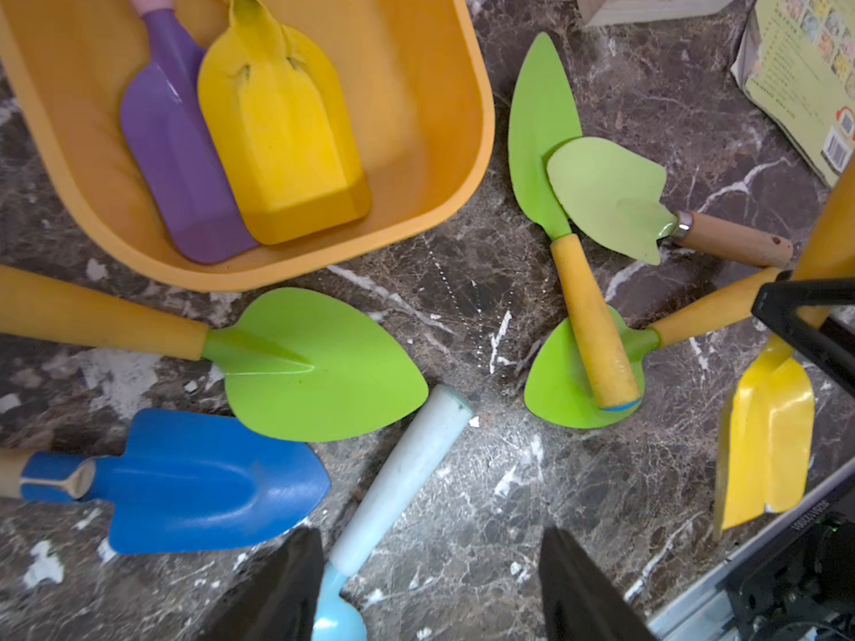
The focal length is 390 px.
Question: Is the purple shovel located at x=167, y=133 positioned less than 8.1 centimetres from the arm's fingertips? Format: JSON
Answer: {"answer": false}

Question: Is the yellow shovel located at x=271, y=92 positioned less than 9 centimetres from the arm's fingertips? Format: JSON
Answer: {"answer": false}

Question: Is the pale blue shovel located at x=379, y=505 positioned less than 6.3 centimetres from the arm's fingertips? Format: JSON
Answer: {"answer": false}

